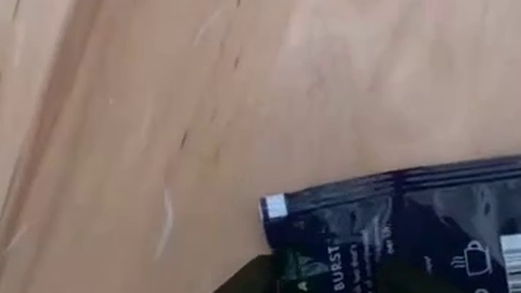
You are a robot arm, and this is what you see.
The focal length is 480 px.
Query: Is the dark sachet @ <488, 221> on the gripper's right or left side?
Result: Right
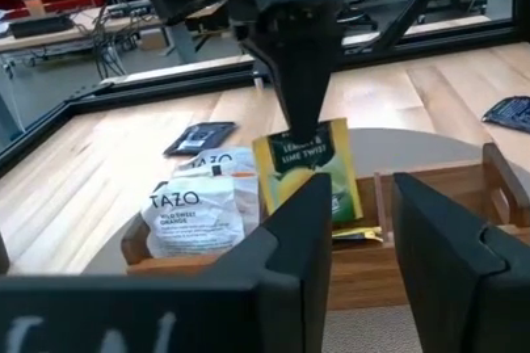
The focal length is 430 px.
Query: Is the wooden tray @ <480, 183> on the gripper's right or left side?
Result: Right
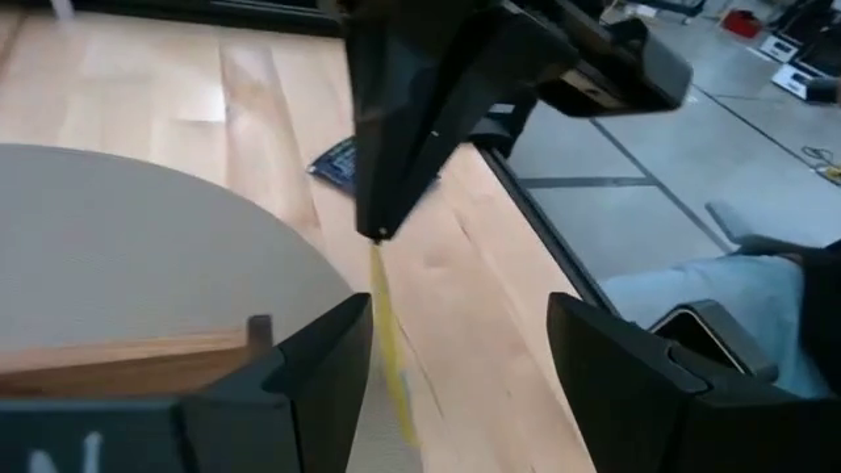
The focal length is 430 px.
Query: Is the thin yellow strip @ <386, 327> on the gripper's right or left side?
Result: Left
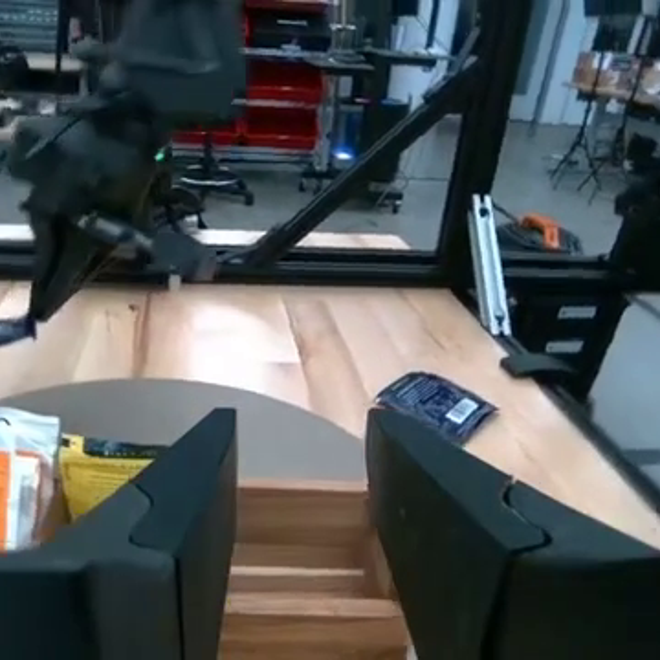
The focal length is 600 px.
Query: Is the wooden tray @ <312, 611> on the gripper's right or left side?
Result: Right
